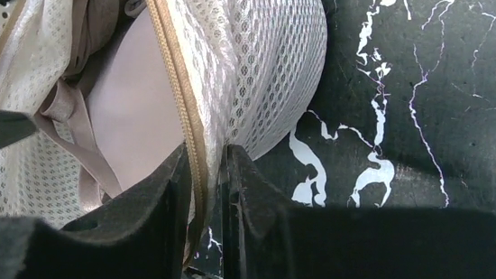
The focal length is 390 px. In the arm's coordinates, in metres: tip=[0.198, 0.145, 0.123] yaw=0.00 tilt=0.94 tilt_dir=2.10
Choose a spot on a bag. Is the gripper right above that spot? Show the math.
Bag: at (235, 22)
Where the gripper would land: (289, 126)
Error right in the picture ≈ 0.009 m (measured in the arm's xy plane; from this camera angle, the point appears left of the landing spot)
Error up in the picture ≈ 0.049 m
Picture right, in the arm's axes = (cos(yaw), sin(yaw)) = (cos(0.00), sin(0.00)) = (1.000, 0.000)
Picture up, in the arm's axes = (-sin(yaw), cos(yaw)) = (0.000, 1.000)
Move = error right × picture right + error up × picture up = 0.009 × (1.000, 0.000) + 0.049 × (0.000, 1.000) = (0.009, 0.049) m
Goal = tip + move = (0.198, 0.145) + (0.009, 0.049) = (0.207, 0.194) m
Length of the move = √(0.009² + 0.049²) = 0.050 m
Lined up (within 0.02 m)? 0.050 ≥ 0.02, so no
